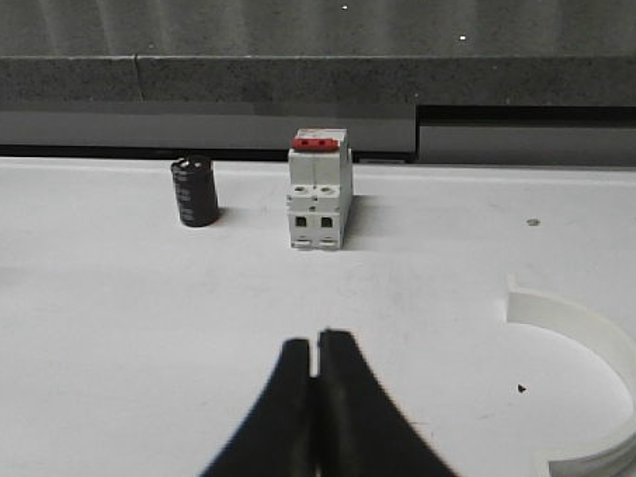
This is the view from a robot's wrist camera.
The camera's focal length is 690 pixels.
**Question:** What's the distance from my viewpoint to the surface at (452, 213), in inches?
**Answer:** 19.9 in

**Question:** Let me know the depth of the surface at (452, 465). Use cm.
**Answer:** 31.8 cm

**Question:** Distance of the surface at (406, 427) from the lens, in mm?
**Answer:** 86 mm

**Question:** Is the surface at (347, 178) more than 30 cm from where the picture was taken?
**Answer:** yes

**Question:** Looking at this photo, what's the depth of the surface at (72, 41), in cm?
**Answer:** 60.6 cm

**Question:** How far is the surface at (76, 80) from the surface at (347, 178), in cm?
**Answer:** 25.5 cm

